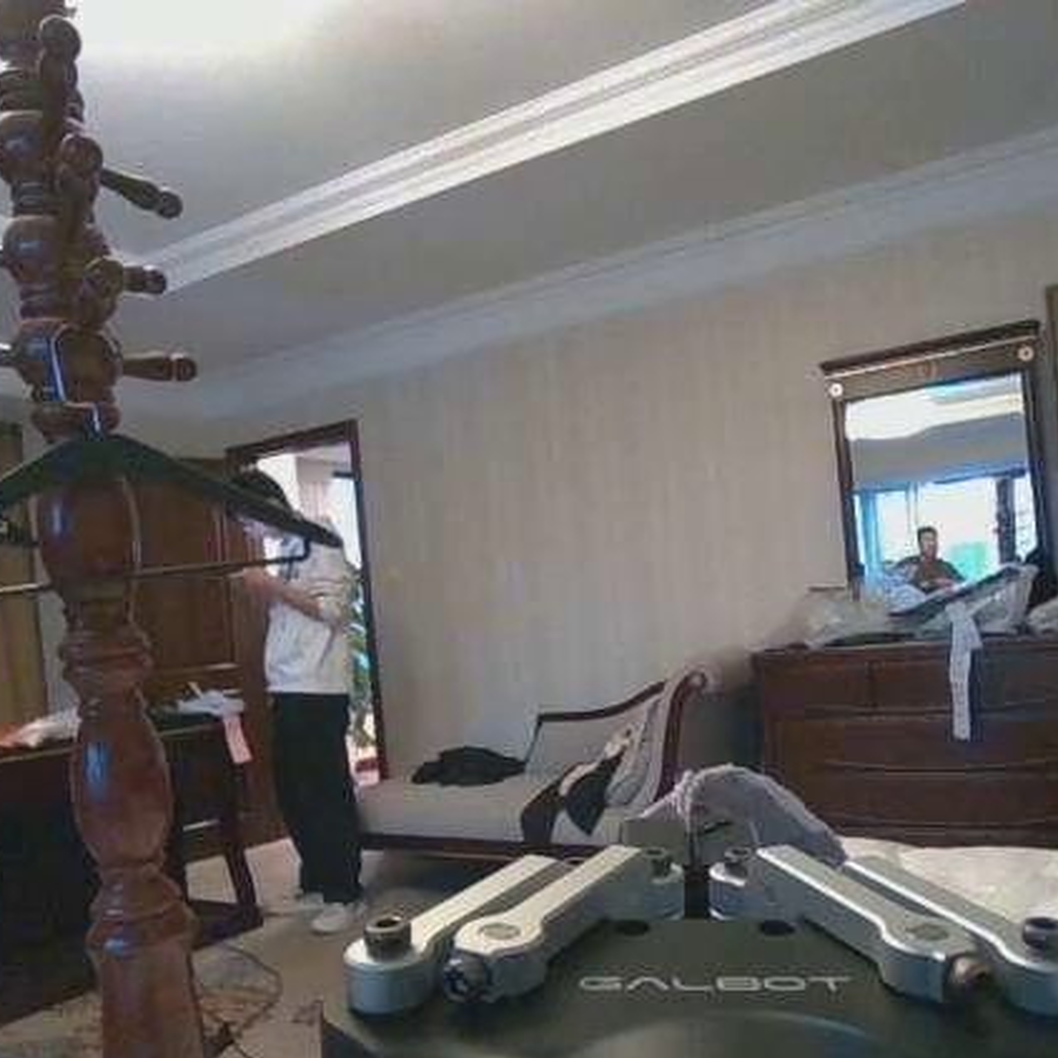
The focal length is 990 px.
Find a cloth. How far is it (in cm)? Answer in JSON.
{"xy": [312, 778], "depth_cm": 368.2}
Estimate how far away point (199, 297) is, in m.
4.017
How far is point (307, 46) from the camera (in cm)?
260.7
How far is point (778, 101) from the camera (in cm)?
286.3
